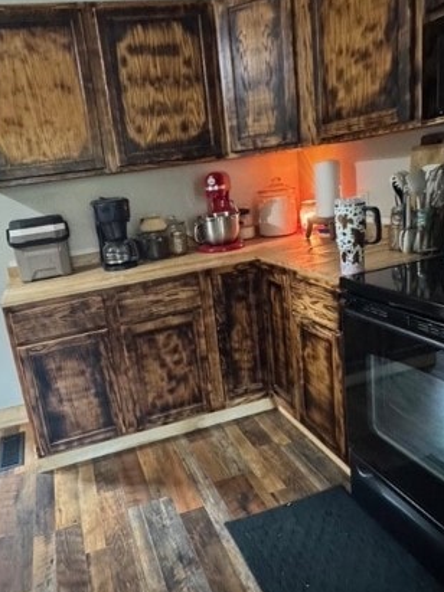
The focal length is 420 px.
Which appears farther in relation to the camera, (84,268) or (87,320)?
(84,268)

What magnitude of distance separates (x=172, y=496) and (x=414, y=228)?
1508 mm

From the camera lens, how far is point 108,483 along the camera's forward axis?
6.47 ft

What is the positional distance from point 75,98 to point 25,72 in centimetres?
25

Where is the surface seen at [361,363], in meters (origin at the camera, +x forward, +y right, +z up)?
(1.59, 0.48, -0.24)

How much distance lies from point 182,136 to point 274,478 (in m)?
1.76

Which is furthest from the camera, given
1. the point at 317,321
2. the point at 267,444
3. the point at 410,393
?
the point at 267,444

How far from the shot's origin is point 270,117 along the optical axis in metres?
2.16

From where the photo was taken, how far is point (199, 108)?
2.24 metres

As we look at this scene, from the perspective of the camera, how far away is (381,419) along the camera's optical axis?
157cm

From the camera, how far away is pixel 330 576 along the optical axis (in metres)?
1.47

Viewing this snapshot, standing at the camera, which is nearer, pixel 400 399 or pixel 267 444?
pixel 400 399

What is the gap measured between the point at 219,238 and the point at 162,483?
128 centimetres

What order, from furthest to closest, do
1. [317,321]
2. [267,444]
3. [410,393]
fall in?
[267,444]
[317,321]
[410,393]

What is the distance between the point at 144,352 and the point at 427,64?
63.9 inches

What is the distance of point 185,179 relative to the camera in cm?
256

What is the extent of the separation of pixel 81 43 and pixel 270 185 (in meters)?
1.34

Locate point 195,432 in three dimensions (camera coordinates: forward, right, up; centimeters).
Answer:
(232, -17, -75)

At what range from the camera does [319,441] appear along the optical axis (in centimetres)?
208

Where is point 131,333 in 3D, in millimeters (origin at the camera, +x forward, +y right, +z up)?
(2046, -462, -184)

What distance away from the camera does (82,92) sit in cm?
201

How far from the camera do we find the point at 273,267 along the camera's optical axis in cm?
210
